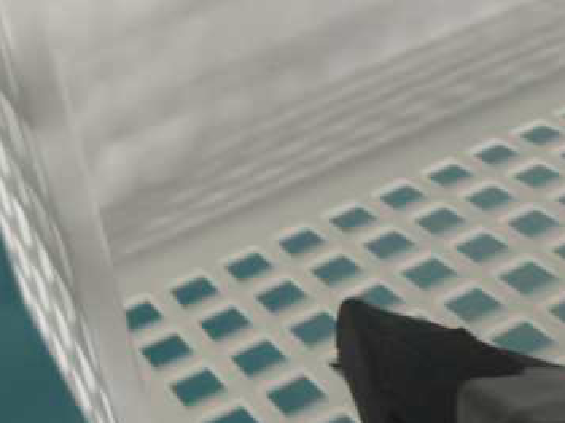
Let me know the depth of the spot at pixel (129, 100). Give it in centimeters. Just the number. 24.4
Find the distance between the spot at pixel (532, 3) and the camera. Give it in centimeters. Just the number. 29.9
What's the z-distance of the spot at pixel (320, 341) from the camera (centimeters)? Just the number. 22.7
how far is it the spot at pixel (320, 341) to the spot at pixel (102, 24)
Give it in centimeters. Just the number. 8.8
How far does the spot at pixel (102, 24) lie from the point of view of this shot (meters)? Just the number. 0.233
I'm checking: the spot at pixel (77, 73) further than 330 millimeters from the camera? no
